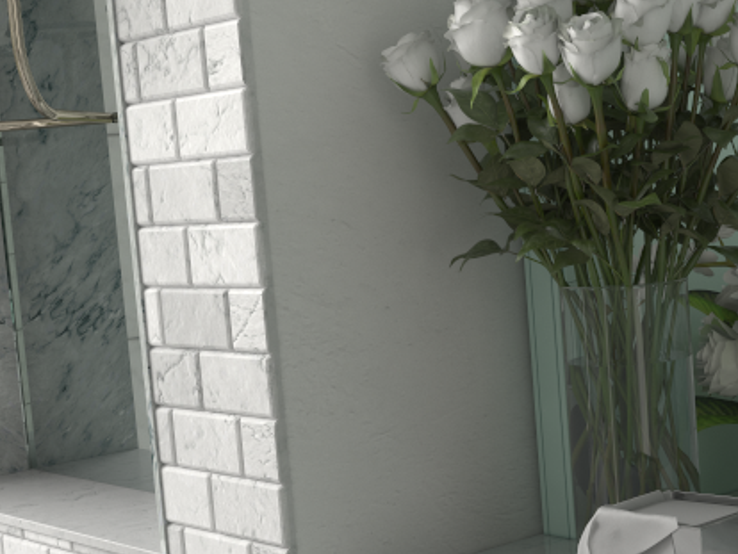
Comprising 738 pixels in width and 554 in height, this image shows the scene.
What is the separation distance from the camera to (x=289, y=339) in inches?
63.4

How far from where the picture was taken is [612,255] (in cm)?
153

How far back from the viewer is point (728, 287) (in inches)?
68.9

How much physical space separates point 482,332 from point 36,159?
2.80ft

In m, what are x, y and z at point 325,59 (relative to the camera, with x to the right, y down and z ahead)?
(-0.04, -0.22, 1.64)

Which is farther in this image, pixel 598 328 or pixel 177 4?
pixel 177 4

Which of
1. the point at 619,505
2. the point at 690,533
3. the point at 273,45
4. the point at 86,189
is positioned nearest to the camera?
the point at 690,533

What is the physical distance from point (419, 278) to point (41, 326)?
85cm

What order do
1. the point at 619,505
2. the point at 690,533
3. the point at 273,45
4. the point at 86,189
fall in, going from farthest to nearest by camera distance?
the point at 86,189
the point at 273,45
the point at 619,505
the point at 690,533

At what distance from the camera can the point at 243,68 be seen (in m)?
1.58

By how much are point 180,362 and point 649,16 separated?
64 cm

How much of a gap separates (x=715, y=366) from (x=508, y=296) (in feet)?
0.85

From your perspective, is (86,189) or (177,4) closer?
(177,4)

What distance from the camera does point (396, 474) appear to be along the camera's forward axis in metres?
1.70

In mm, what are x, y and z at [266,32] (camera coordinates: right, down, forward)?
(-101, -243, 1594)

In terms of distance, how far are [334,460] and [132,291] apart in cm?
61

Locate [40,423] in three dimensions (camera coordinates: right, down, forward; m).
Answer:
(-0.50, 0.22, 2.41)

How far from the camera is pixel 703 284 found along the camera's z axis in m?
1.93

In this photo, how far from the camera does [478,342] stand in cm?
177

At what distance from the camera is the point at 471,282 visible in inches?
69.5

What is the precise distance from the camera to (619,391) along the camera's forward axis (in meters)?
1.54

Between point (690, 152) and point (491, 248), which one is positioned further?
point (491, 248)

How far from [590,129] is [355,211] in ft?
0.89
